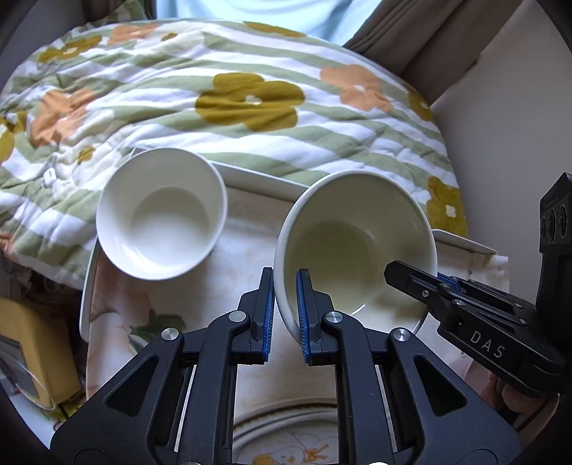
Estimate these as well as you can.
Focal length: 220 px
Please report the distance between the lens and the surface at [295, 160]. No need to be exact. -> It's roughly 0.45m from the lens.
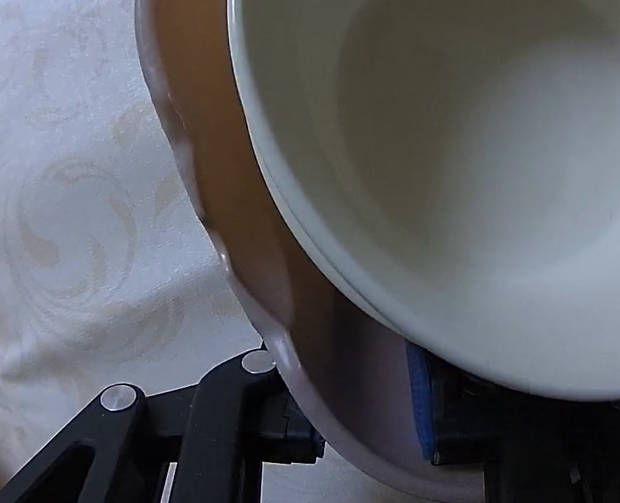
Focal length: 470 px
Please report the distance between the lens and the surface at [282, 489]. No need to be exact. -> It's roughly 0.13m from the lens.
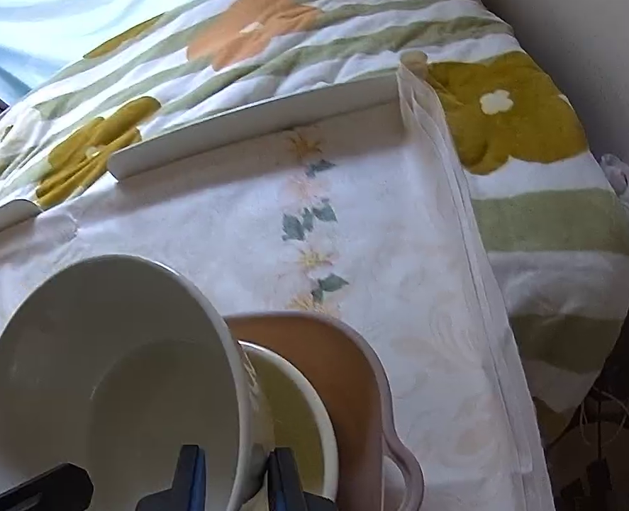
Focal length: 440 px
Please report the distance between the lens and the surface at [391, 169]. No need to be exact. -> It's roughly 0.28m from the lens.
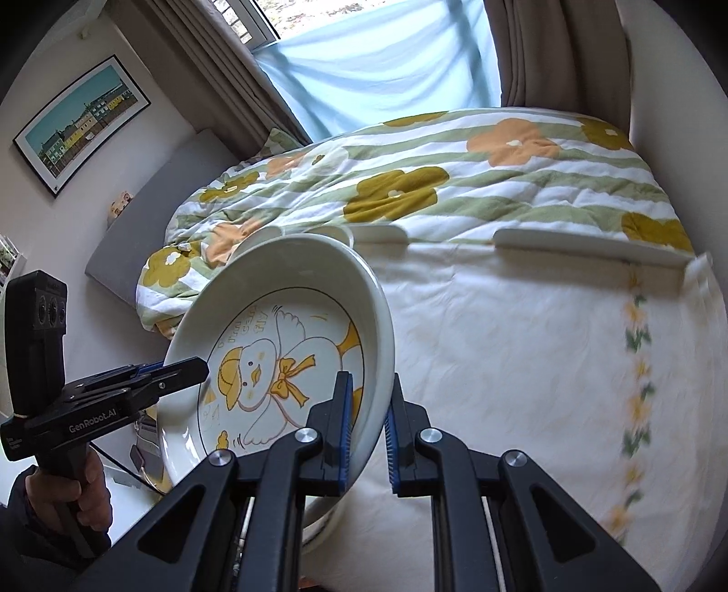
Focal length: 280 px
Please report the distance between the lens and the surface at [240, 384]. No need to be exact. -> It's roughly 0.16m from the lens.
